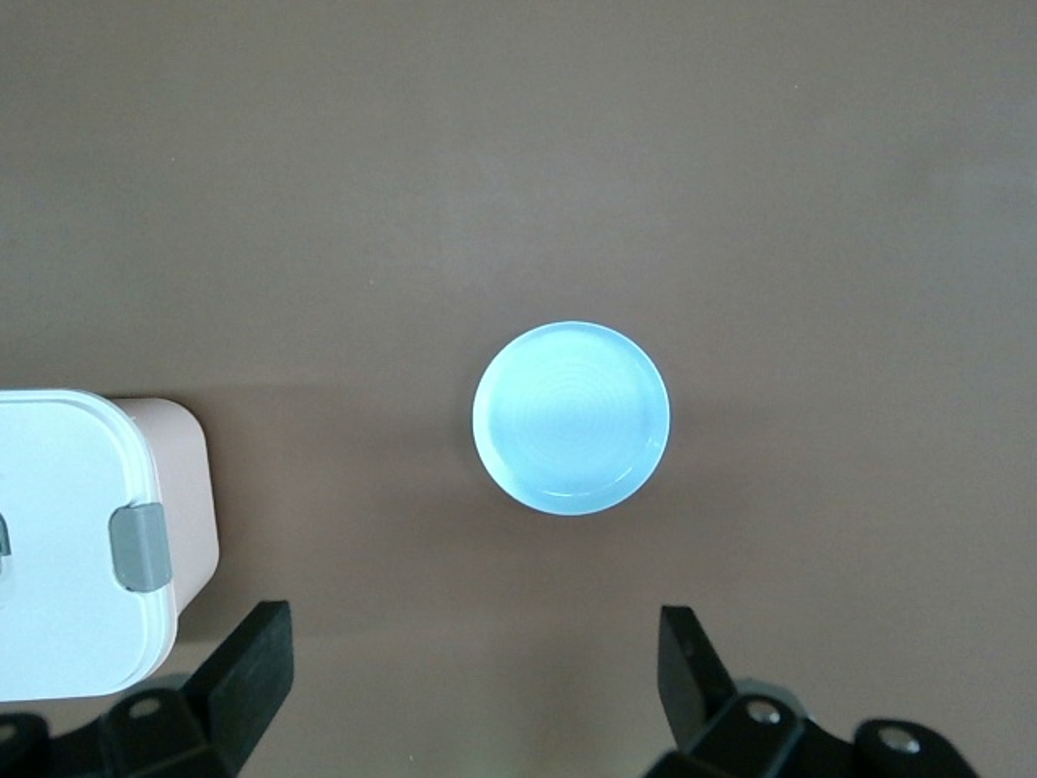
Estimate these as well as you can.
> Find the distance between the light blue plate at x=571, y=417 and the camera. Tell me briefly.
60.1 centimeters.
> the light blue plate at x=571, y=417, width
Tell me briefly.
About 18.6 centimeters, judging by the image.
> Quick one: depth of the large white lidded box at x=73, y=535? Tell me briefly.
Close to 45.7 centimeters.
